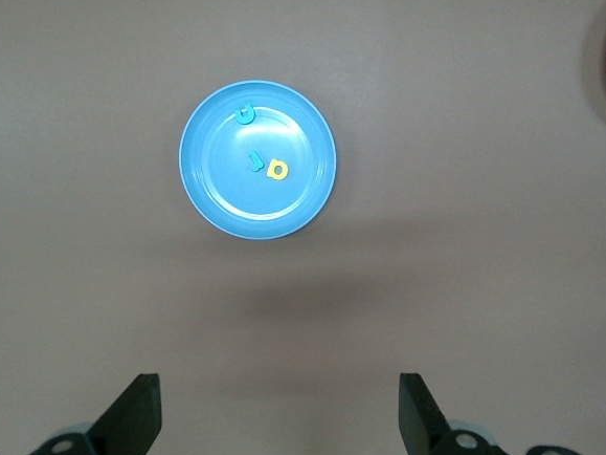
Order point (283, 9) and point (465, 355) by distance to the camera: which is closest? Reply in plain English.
For point (283, 9) versus point (465, 355), closer to the camera is point (283, 9).
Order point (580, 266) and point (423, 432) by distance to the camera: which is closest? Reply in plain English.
For point (580, 266) versus point (423, 432), closer to the camera is point (423, 432).
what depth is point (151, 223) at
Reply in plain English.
The z-distance from the camera to point (151, 223) is 0.552 m.
